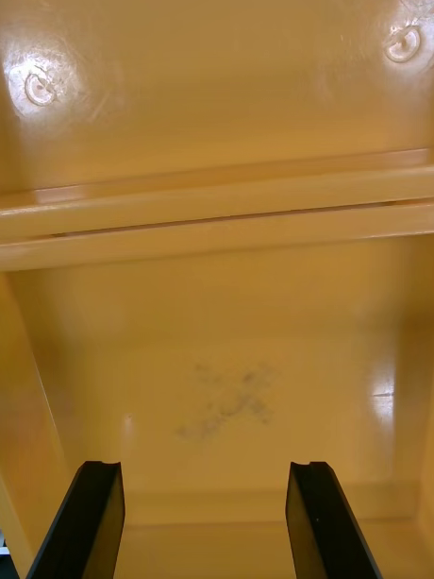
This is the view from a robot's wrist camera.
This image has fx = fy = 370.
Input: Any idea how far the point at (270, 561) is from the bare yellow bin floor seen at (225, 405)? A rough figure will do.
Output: About 14 cm.
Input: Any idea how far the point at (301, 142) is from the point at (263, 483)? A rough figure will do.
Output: About 27 cm.
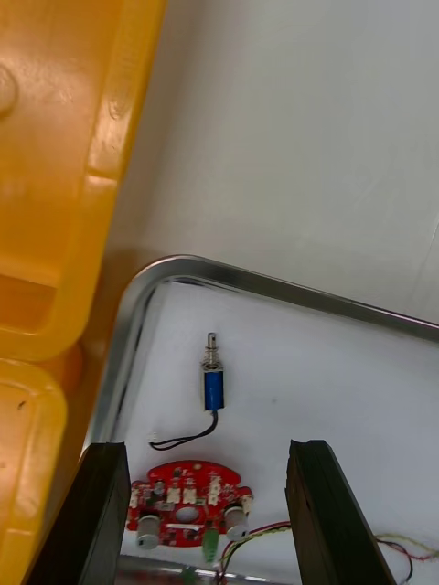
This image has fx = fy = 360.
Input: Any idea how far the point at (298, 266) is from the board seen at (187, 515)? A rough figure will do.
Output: About 20 cm.
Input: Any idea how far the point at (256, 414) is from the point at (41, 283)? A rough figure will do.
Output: About 17 cm.
